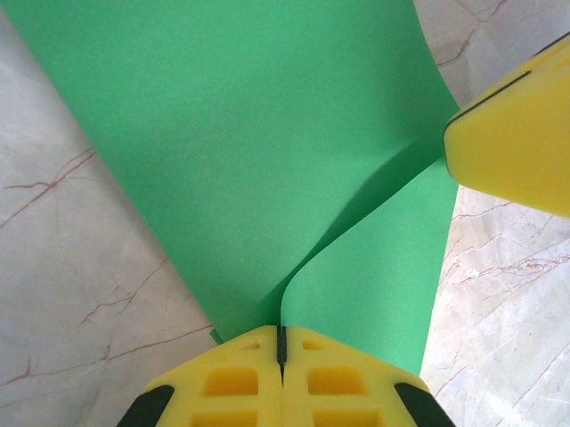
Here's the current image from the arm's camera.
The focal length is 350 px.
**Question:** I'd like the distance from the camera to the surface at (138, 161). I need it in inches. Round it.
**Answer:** around 3 in

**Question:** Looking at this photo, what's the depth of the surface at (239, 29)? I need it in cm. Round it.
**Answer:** around 8 cm

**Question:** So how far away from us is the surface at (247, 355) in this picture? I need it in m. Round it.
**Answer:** around 0.07 m

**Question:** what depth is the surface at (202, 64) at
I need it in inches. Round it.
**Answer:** around 3 in

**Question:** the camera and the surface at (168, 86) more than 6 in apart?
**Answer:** no

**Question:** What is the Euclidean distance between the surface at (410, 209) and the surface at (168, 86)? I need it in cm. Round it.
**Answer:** around 8 cm

